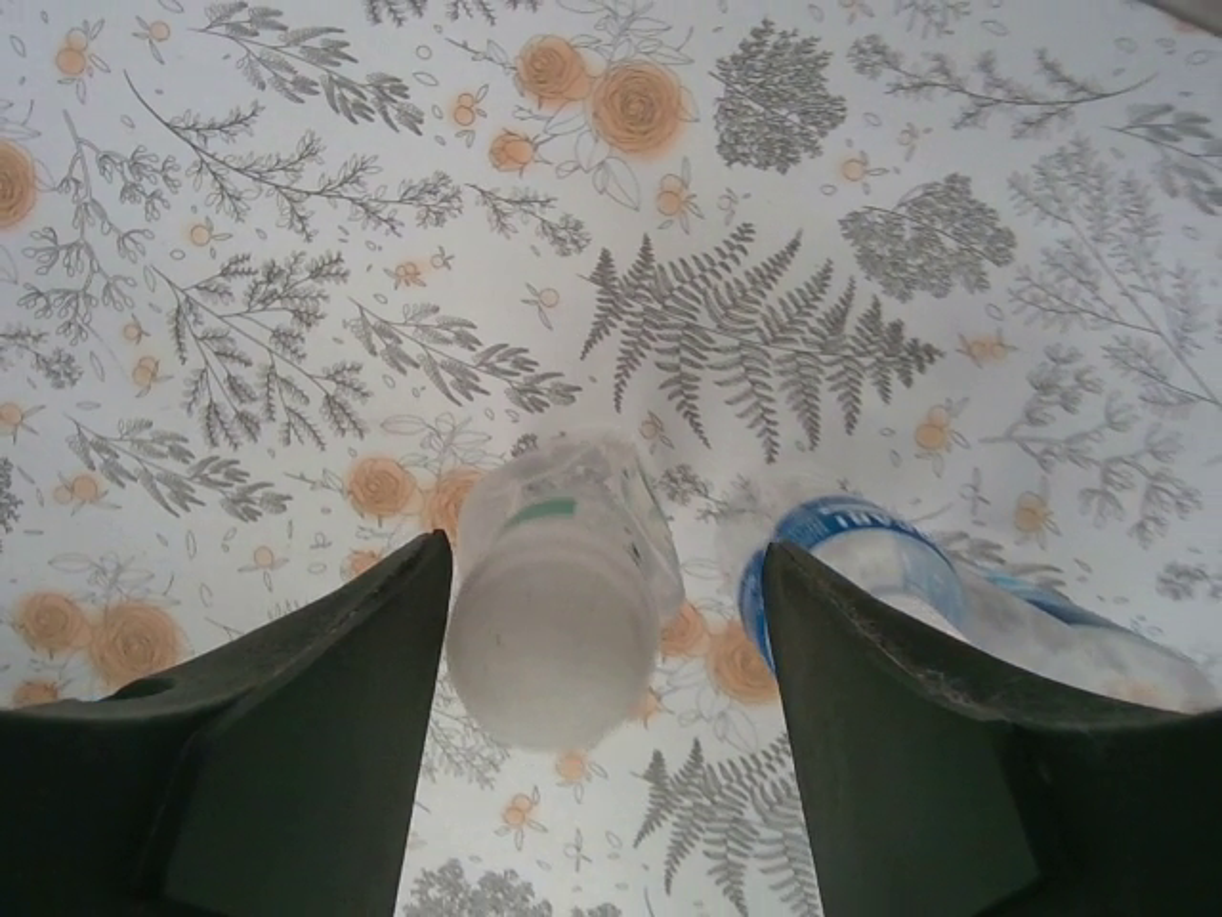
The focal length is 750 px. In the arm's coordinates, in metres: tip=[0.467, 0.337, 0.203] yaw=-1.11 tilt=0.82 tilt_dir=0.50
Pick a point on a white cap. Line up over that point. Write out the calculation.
White cap: at (550, 652)
Where the gripper would land: (606, 549)
Offset right in the image ~ -0.011 m
Offset up in the image ~ -0.019 m
Image right, in the arm's axes = (cos(yaw), sin(yaw)) = (cos(-1.11), sin(-1.11)) = (0.445, -0.896)
Image up, in the arm's axes = (-sin(yaw), cos(yaw)) = (0.896, 0.445)
Move = offset right * image right + offset up * image up = -0.011 * (0.445, -0.896) + (-0.019) * (0.896, 0.445) = (-0.022, 0.001) m
New position = tip + move = (0.467, 0.337) + (-0.022, 0.001) = (0.445, 0.338) m
Length of the move = sqrt((-0.022)**2 + 0.001**2) = 0.022 m
Lined up to begin with (within 0.02 m)? 0.022 >= 0.02, so no
